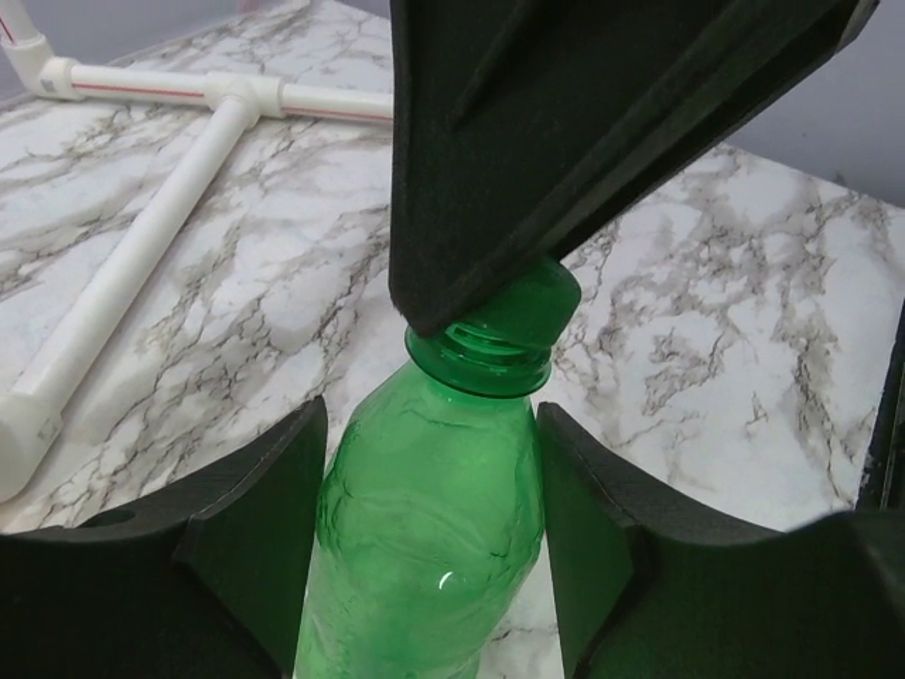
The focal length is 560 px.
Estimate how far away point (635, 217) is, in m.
0.440
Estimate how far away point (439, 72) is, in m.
0.084
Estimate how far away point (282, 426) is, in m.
0.128
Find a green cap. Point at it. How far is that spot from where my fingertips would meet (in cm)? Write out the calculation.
Where the fingertips would meet: pixel (432, 416), depth ≈ 14.9 cm
Green cap: pixel (495, 352), depth ≈ 10.9 cm
Ahead = object depth - fingertip depth = 10.9 - 14.9 = -4.0 cm
Right of the fingertips ≈ 1.4 cm
Down from the fingertips ≈ -1.8 cm
Total distance = sqrt(ahead^2 + right^2 + down^2) = sqrt((-4.0)^2 + 1.4^2 + (-1.8)^2) = 4.6 cm
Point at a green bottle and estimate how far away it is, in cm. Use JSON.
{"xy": [431, 505], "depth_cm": 11.8}
